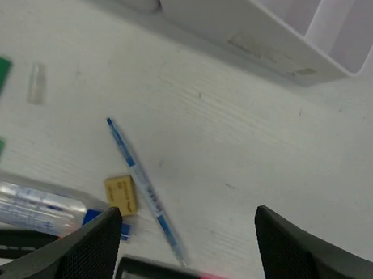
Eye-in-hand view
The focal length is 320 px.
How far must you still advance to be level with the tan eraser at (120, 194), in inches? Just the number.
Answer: 2.8
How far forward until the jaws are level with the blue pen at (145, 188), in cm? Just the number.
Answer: 7.9
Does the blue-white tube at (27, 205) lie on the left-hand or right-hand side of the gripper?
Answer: left
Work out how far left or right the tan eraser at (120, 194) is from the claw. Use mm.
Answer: left by 57
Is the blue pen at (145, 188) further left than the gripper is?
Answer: Yep
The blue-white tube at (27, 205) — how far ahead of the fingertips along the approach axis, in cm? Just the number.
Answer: 5.9
